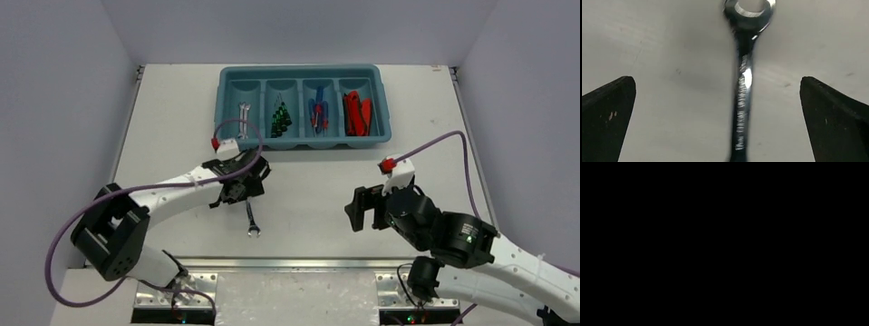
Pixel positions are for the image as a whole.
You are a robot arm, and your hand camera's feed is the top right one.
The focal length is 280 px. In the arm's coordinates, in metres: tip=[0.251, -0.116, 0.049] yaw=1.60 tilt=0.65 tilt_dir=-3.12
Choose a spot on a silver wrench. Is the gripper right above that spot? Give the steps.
Silver wrench: at (744, 100)
Where the gripper would land: (719, 58)
Offset right in the picture ≈ 0.018 m
Offset up in the picture ≈ -0.034 m
Picture right, in the arm's axes = (cos(yaw), sin(yaw)) = (cos(1.60), sin(1.60)) = (-0.029, 1.000)
Picture up, in the arm's axes = (-sin(yaw), cos(yaw)) = (-1.000, -0.029)
Move = offset right × picture right + offset up × picture up = 0.018 × (-0.029, 1.000) + (-0.034) × (-1.000, -0.029) = (0.033, 0.019) m
Target = tip + move = (0.251, -0.116) + (0.033, 0.019) = (0.284, -0.097) m
Length of the move = √(0.033² + 0.019²) = 0.038 m
Lined up (within 0.02 m)? 0.038 ≥ 0.02, so no
